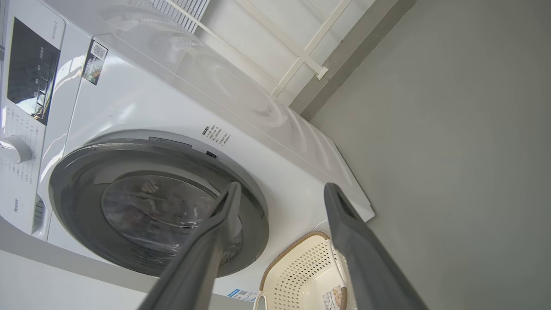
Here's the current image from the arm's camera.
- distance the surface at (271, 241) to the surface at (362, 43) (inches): 42
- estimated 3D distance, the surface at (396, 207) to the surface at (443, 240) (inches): 5
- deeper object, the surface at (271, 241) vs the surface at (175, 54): surface at (271, 241)
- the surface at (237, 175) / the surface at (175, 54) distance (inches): 12
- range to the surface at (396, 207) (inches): 22
